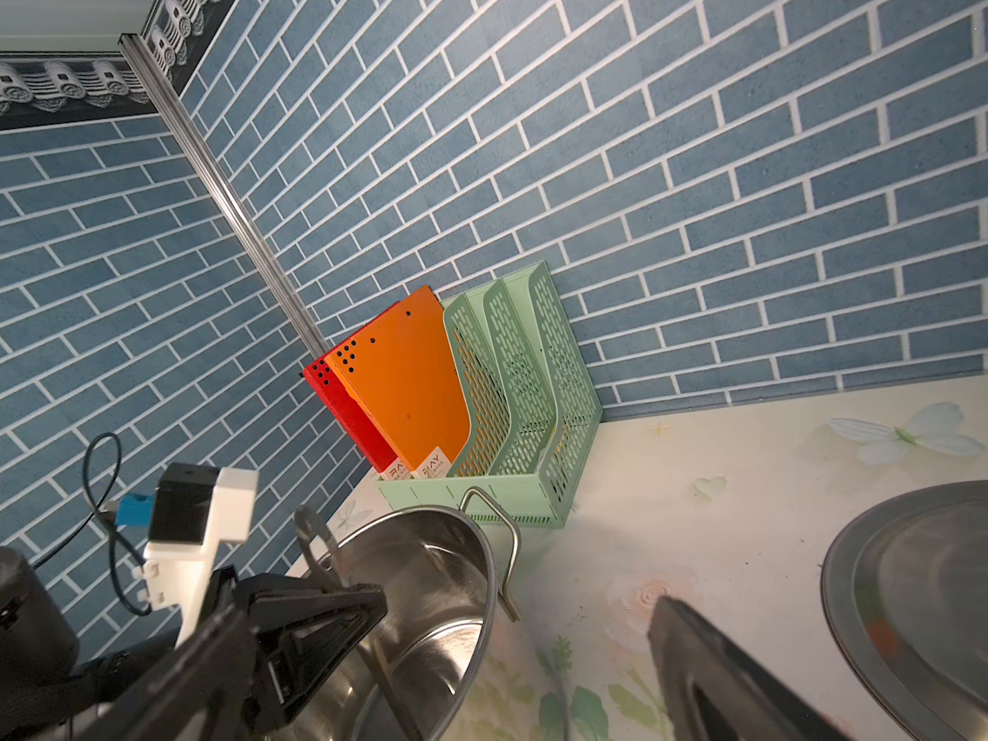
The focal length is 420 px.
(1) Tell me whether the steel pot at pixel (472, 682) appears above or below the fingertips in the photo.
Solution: below
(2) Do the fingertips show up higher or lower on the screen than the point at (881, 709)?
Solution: higher
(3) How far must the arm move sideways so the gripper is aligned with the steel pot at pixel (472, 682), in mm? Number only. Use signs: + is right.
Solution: 21
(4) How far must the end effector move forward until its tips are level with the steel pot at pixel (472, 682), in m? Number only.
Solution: 0.107
